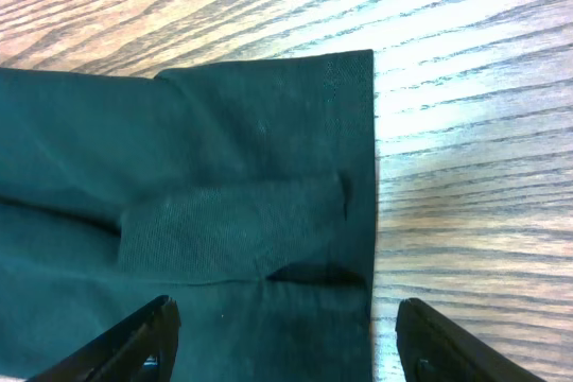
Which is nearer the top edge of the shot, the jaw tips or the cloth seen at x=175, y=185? the cloth seen at x=175, y=185
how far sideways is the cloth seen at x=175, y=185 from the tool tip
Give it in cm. 5.4 cm to the left
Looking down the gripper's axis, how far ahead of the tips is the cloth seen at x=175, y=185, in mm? 81 mm
